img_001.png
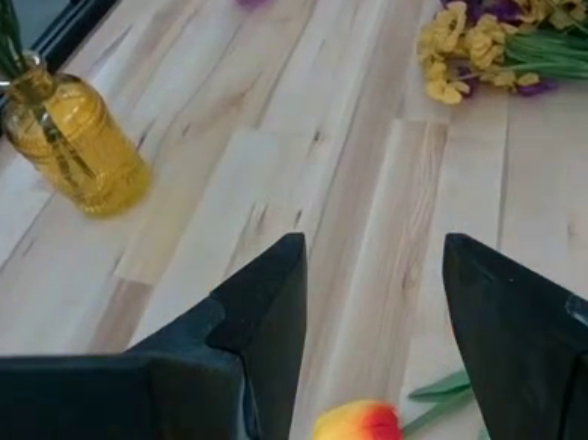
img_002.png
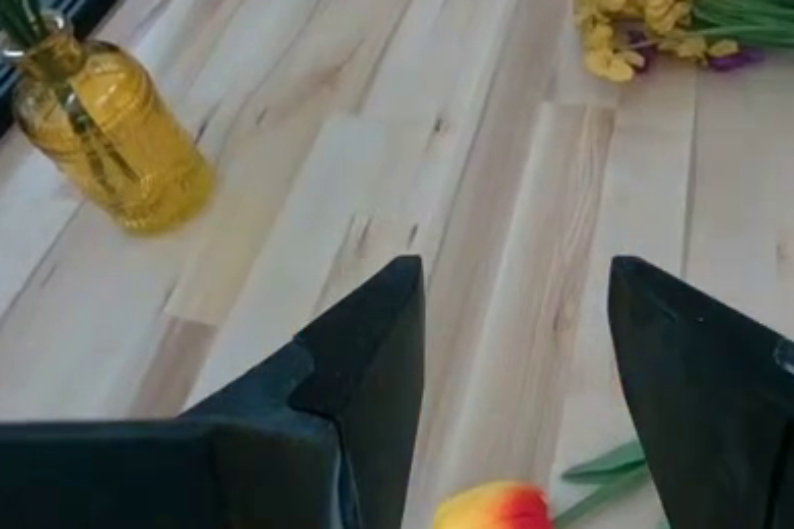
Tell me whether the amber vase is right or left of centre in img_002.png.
left
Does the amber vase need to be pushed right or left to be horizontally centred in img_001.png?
right
